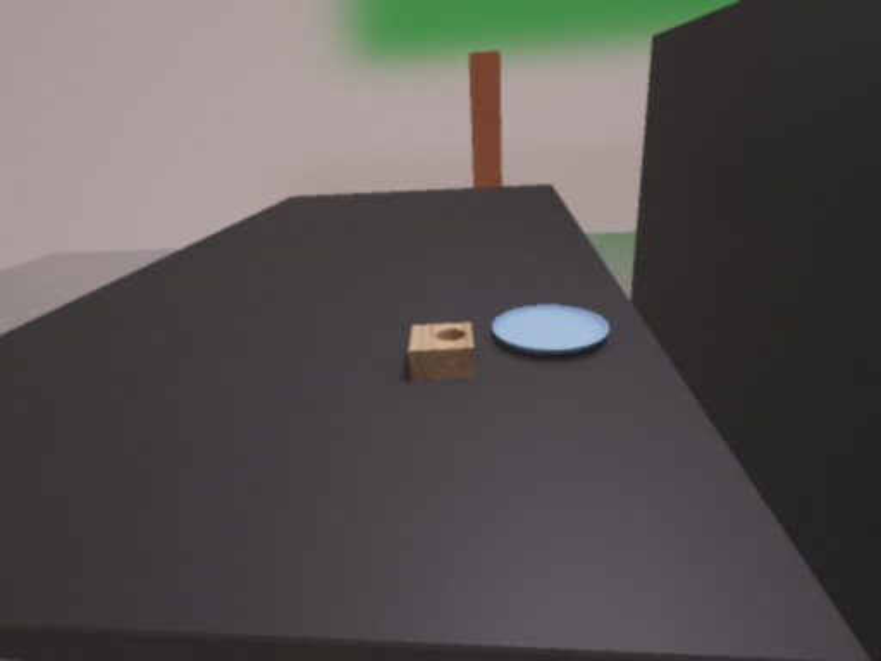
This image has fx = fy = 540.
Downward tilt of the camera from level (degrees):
23 degrees
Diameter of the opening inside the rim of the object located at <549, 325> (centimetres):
12.7 centimetres
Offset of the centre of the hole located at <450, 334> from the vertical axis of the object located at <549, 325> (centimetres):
12.8 centimetres
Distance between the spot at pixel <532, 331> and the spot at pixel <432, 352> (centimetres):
15.9 centimetres
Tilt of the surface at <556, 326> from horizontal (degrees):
2 degrees
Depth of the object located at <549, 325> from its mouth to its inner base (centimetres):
1.2 centimetres
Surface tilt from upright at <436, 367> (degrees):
0 degrees
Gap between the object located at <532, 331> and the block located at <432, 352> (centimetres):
3.0 centimetres
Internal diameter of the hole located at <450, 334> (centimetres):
3.2 centimetres
